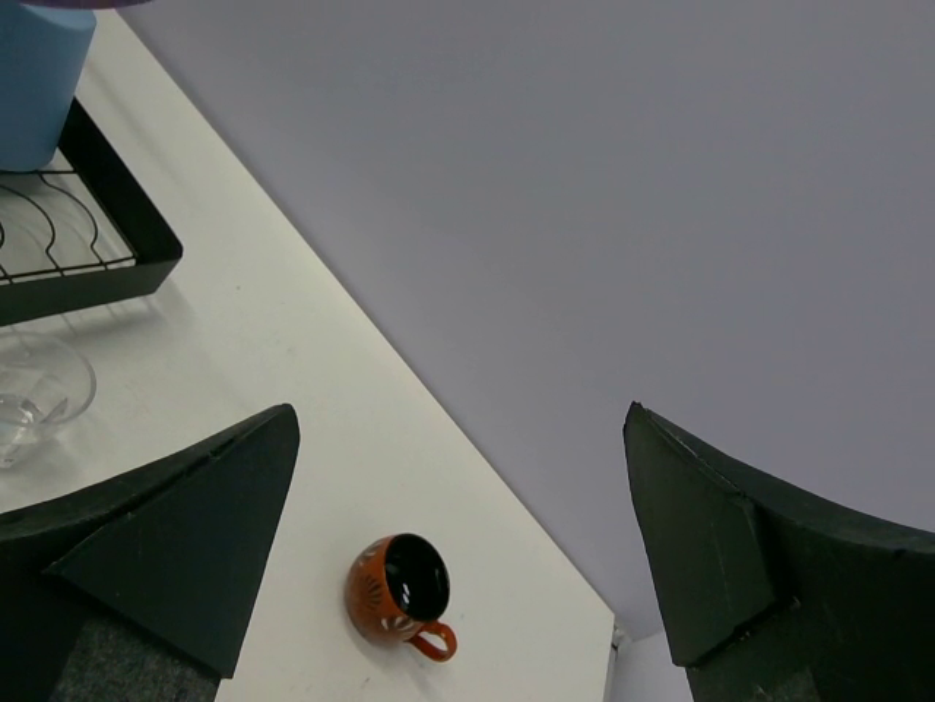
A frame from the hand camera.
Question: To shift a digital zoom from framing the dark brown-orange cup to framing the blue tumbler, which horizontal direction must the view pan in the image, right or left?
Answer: Left.

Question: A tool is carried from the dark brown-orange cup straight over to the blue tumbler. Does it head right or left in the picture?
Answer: Left.

